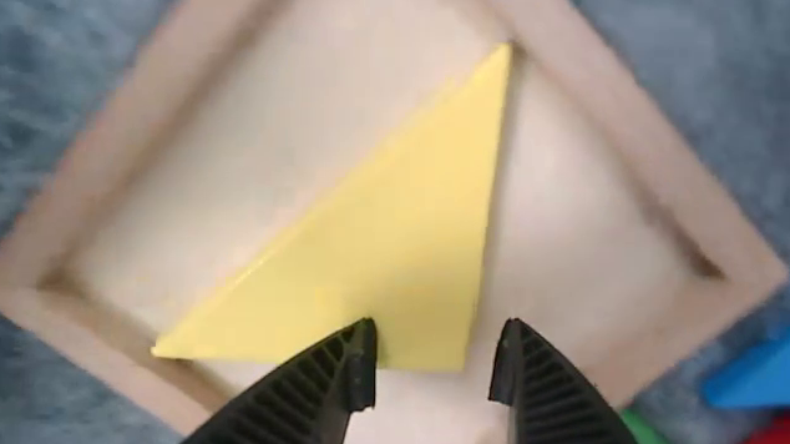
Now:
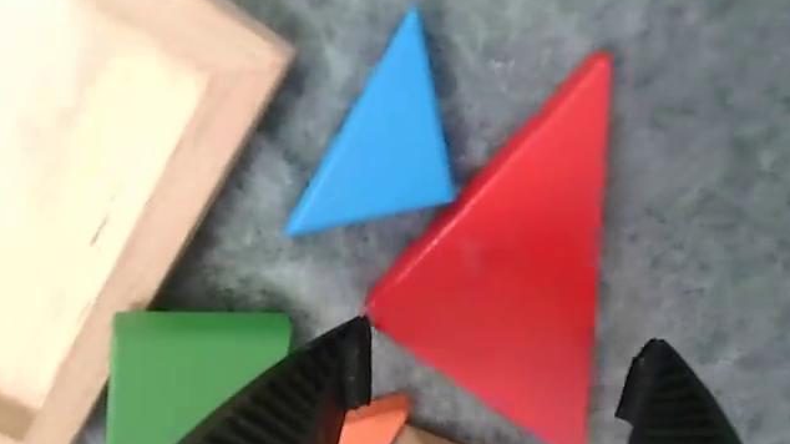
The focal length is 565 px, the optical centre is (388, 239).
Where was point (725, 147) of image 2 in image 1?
out of view
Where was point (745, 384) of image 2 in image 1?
out of view
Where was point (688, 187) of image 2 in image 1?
out of view
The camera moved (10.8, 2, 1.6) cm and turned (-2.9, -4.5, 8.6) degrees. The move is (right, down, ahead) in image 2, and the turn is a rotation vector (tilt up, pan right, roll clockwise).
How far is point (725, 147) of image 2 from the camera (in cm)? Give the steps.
Same point in image 1: out of view, so can't triangulate
Estimated depth ≈ 10.9 cm
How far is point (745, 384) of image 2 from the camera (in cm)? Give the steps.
Same point in image 1: out of view, so can't triangulate
Estimated depth ≈ 13.3 cm
